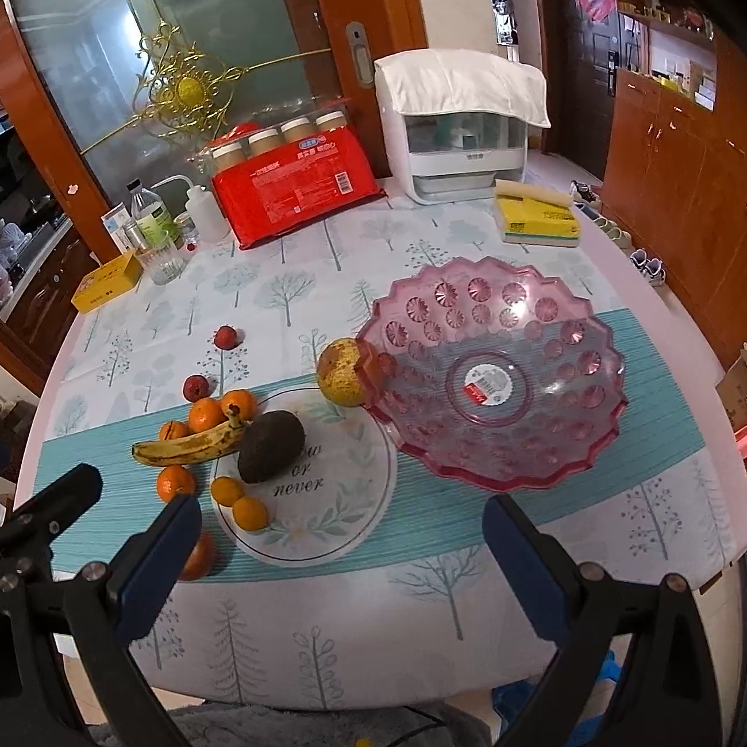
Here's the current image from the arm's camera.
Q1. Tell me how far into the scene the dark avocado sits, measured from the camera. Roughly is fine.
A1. Depth: 330 mm.

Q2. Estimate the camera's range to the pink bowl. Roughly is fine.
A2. Roughly 355 mm.

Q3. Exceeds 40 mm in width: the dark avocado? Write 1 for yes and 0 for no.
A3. 1

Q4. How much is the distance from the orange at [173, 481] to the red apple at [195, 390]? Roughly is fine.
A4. I'd say 126 mm.

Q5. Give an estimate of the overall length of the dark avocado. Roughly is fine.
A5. I'd put the dark avocado at 82 mm.

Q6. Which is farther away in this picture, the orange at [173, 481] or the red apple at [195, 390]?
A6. It would be the red apple.

